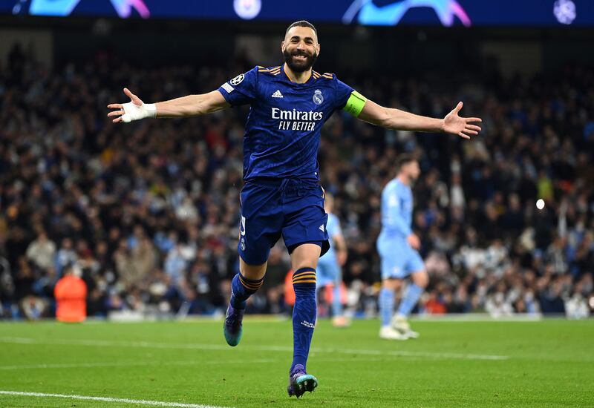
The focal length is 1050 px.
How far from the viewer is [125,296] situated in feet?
77.7

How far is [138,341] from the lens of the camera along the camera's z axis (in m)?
14.6

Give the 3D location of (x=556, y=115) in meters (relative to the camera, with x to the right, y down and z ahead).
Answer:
(7.95, -2.72, 32.06)

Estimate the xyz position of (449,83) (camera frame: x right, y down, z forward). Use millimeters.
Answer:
(5102, -4034, 35000)

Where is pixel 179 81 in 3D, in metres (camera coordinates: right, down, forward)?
(-3.45, -3.60, 30.70)

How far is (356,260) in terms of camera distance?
83.5 feet

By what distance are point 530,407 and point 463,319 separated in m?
15.7

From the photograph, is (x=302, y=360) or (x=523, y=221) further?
(x=523, y=221)

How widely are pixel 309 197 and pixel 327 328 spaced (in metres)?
10.8

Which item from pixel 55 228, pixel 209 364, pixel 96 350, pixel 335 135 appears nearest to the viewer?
pixel 209 364

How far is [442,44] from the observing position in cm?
3603

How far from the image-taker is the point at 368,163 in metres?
29.5

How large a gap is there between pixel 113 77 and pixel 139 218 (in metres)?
6.59

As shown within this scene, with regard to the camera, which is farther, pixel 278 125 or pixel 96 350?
pixel 96 350

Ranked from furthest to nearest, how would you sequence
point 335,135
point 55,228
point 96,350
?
point 335,135 → point 55,228 → point 96,350

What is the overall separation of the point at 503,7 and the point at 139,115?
20.4m

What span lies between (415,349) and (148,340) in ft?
13.5

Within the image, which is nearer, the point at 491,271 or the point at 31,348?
the point at 31,348

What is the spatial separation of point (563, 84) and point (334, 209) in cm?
1093

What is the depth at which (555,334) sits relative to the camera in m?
15.8

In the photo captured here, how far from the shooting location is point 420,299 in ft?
81.9

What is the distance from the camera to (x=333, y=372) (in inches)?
381

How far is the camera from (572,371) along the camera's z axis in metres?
9.76
